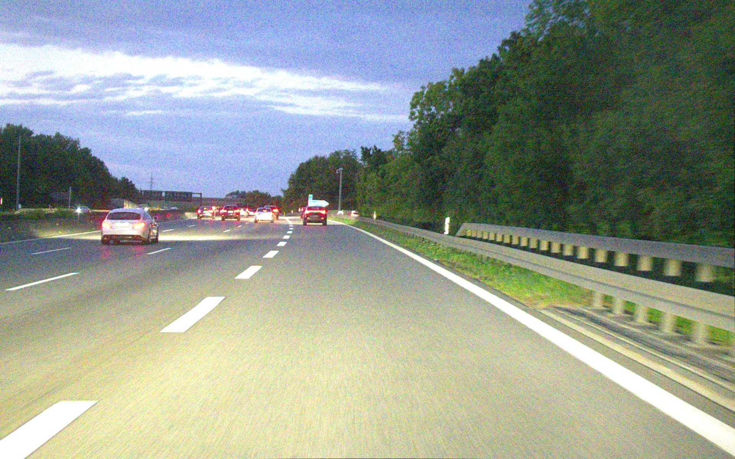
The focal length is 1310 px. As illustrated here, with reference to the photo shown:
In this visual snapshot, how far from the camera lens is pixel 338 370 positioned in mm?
12343

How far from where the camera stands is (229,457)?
8.02 meters

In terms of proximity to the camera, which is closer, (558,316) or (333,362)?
(333,362)

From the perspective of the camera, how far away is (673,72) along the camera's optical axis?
30.2 metres

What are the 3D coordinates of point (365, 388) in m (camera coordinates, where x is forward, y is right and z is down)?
(11.19, 0.00, 1.39)

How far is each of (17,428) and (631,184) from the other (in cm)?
2532

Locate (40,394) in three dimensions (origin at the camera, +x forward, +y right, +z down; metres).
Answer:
(10.71, -2.65, 1.38)

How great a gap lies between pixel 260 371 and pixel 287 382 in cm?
78

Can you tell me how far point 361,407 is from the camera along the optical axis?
10.1m

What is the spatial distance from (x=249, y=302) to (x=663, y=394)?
10795 mm

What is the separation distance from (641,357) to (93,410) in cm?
580

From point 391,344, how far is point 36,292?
33.7 feet

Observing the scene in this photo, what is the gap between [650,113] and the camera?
32.0 metres

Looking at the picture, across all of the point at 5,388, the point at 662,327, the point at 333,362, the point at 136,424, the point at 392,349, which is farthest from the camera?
the point at 662,327

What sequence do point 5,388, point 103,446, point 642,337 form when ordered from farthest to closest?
point 642,337 → point 5,388 → point 103,446

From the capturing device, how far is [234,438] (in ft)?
28.8

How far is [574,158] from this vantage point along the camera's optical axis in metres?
35.1

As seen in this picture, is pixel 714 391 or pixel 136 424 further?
pixel 714 391

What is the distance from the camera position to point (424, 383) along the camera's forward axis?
11.5m

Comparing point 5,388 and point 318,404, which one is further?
point 5,388

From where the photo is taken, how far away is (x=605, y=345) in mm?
14595

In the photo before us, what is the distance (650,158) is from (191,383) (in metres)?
22.4

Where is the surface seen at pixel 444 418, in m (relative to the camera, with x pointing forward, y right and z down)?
(9.62, 0.58, 1.41)
